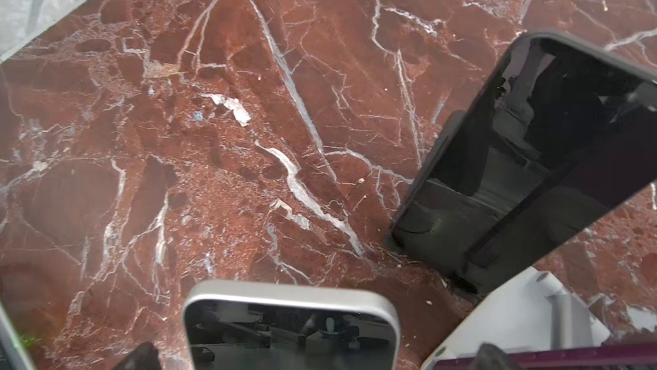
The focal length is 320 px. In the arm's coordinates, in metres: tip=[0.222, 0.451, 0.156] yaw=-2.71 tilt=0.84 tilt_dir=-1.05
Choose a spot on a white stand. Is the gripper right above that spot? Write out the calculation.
White stand: pixel (531, 314)
Spot straight below the gripper: (328, 329)
Gap right in the picture ≈ 0.141 m
Gap up in the picture ≈ 0.009 m
Picture right, in the arm's axes = (cos(yaw), sin(yaw)) = (cos(-2.71), sin(-2.71)) = (-0.908, -0.418)
Picture up, in the arm's axes = (-sin(yaw), cos(yaw)) = (0.418, -0.908)
Move = gap right * picture right + gap up * picture up = 0.141 * (-0.908, -0.418) + 0.009 * (0.418, -0.908) = (-0.124, -0.067) m
Target = tip + move = (0.222, 0.451) + (-0.124, -0.067) = (0.098, 0.384) m
Distance to move = sqrt((-0.124)^2 + (-0.067)^2) = 0.141 m
Lined up (within 0.02 m)? 0.141 >= 0.02, so no
